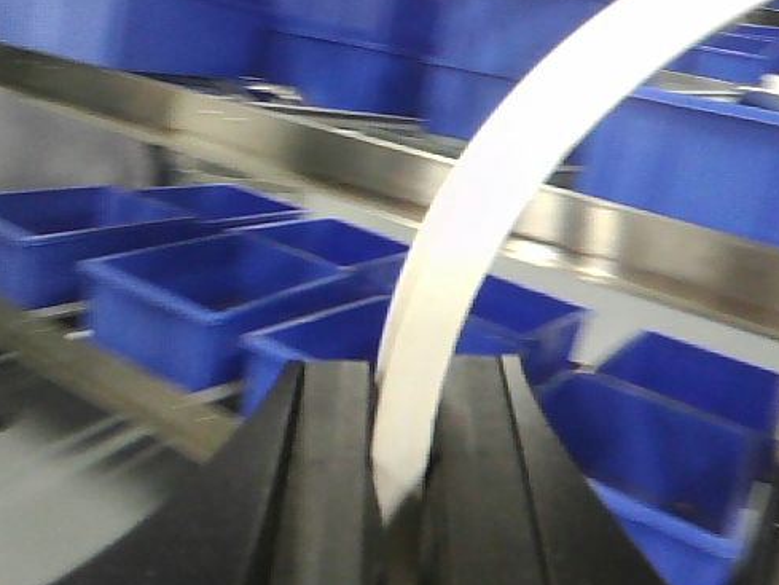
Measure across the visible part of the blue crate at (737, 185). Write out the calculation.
True size ≈ 14.8 cm
Edge pixels: (726, 230), (759, 108)
Size in the image = √((759 − 726)² + (230 − 108)²) = 126 px
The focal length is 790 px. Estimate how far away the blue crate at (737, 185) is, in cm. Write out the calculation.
Depth = focal length × true size ÷ size in the image = 790 × 14.8 ÷ 126 = 92.8 cm
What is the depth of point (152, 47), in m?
1.53
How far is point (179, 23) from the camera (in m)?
1.54
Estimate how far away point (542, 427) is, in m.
0.09
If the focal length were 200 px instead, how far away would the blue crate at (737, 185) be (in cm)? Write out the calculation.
Depth = focal length × true size ÷ size in the image = 200 × 14.8 ÷ 126 = 23.5 cm
